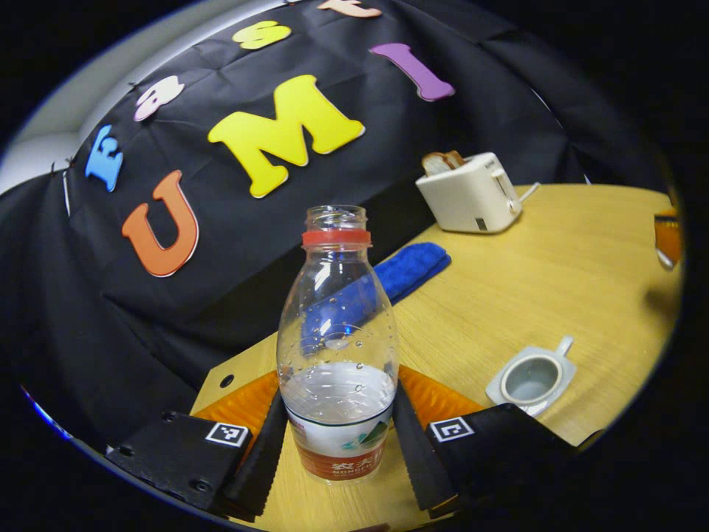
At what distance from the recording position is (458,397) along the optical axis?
9.1 cm

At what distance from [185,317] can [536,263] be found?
2.762 feet

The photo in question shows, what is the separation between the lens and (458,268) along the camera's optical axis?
398 millimetres

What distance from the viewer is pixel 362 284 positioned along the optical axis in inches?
3.78

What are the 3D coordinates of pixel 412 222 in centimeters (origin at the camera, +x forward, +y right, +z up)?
(59.7, 15.3, 13.1)

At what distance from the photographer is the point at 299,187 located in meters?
0.518

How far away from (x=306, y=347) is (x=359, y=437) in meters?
0.058

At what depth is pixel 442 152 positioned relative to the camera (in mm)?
548

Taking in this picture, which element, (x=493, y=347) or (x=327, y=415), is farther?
(x=493, y=347)

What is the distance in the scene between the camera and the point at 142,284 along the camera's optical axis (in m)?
0.506

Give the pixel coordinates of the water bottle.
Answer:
(337, 347)

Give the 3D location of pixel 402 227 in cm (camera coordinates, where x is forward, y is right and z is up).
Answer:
(59.4, 12.4, 11.1)

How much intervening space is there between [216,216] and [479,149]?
74.4 cm

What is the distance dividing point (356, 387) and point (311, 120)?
2.038 ft

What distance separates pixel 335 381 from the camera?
85mm

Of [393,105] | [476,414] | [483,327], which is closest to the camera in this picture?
[476,414]

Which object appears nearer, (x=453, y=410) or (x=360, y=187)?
(x=453, y=410)

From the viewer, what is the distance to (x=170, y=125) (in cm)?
42.1
